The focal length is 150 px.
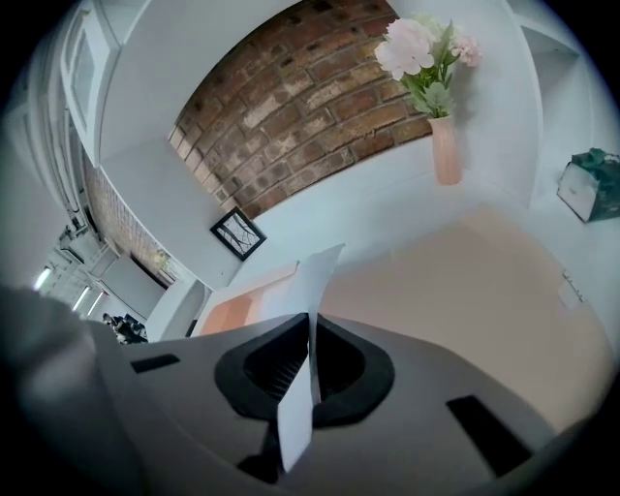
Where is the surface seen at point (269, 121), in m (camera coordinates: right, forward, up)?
(-0.114, 0.331, 0.343)

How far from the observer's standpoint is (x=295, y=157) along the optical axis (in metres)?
0.395

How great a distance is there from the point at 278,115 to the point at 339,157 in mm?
207

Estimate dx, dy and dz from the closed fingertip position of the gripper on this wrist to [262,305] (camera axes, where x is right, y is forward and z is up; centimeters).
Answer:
(-8.5, 15.2, -6.3)

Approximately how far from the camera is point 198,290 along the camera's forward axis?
29.66 inches

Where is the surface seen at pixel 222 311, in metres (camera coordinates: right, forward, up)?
(-0.162, 0.232, -0.124)

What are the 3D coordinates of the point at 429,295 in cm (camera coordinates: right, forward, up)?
(12.9, 12.9, -5.6)

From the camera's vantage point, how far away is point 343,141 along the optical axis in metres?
0.347

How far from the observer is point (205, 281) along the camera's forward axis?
35.2 centimetres

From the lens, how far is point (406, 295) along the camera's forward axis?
0.145 m

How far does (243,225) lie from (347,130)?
1.371 feet

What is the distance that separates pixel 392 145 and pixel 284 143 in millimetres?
304

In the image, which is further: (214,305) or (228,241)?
(228,241)

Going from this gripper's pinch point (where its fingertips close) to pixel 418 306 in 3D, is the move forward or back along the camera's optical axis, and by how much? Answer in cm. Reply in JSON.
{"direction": "forward", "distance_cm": 2.2}

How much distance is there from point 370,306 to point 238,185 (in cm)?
54.2

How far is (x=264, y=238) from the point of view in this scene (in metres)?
0.506

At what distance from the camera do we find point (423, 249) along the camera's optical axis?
0.172m

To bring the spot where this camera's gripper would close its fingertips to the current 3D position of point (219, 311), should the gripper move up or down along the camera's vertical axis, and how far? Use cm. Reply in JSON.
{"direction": "down", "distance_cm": 6.9}

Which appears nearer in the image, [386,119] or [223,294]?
[223,294]

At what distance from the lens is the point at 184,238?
0.330 metres

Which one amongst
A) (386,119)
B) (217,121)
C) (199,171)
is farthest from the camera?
(199,171)

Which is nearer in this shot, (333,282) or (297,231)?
(333,282)

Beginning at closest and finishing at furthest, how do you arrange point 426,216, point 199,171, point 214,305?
point 426,216 < point 214,305 < point 199,171

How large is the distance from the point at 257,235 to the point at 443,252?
491 millimetres

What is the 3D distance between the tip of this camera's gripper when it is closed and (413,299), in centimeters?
12.4

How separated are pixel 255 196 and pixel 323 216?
27.1cm

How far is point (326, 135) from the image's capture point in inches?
13.46
